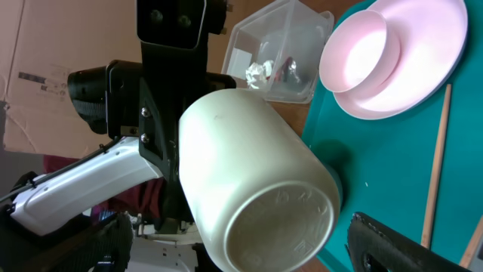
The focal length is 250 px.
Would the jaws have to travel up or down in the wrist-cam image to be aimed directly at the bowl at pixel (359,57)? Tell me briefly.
The answer is up.
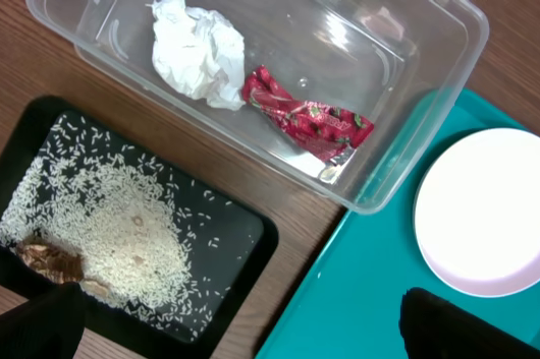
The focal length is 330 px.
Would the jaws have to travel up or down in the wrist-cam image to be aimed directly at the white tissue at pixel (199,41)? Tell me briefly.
The answer is up.
